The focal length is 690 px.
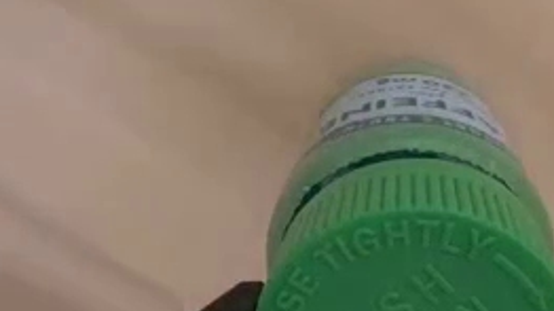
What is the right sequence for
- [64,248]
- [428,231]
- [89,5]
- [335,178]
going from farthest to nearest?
[64,248] → [89,5] → [335,178] → [428,231]

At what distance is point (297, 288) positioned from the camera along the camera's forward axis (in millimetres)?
86

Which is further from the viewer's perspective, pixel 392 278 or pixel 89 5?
pixel 89 5

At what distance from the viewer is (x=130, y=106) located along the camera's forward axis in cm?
20.8

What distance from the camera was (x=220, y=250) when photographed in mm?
218

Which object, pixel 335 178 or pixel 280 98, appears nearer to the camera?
pixel 335 178

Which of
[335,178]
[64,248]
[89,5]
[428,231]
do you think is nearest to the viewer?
[428,231]

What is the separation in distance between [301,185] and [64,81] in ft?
0.399

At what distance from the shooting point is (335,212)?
87mm

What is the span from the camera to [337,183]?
95 millimetres

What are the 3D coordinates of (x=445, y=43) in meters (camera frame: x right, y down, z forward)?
(0.051, -0.033, 0.204)

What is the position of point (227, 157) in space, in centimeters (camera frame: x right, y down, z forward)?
(-1.4, 0.1, 21.2)

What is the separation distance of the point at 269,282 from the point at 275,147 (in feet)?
0.409

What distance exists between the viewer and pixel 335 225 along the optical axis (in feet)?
0.275

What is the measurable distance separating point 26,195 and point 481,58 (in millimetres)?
144

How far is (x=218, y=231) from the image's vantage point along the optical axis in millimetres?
216

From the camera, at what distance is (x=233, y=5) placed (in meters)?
0.202

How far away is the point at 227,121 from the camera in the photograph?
0.209 m

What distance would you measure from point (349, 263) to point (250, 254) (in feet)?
0.448

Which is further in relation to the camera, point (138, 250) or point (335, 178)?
point (138, 250)

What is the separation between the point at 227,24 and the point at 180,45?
15 mm

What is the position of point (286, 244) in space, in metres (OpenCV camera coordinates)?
(0.001, 0.012, 0.090)

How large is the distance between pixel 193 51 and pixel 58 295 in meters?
0.118
